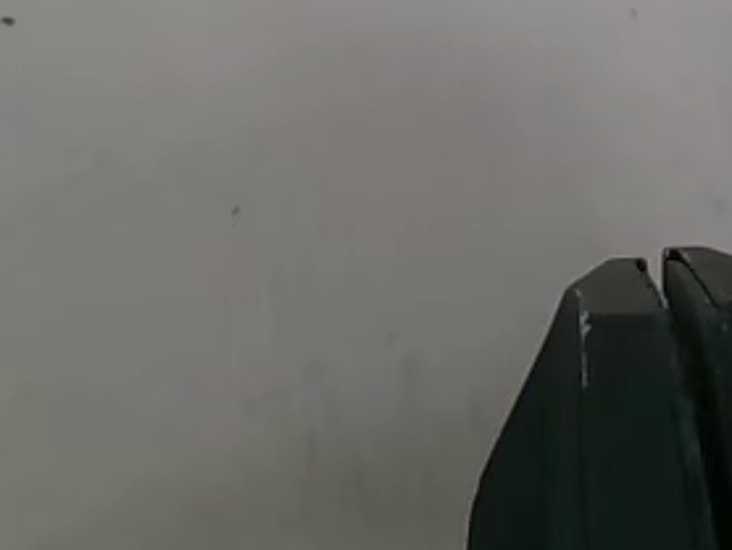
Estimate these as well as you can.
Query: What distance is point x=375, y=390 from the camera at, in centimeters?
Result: around 14.0 centimeters
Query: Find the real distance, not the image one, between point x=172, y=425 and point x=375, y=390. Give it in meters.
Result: around 0.025 meters
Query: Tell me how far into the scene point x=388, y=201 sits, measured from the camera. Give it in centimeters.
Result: around 15.4 centimeters
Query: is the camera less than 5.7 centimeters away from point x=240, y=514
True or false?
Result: false
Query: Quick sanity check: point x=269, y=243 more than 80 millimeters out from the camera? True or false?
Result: true
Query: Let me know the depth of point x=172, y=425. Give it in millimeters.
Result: around 138 millimeters
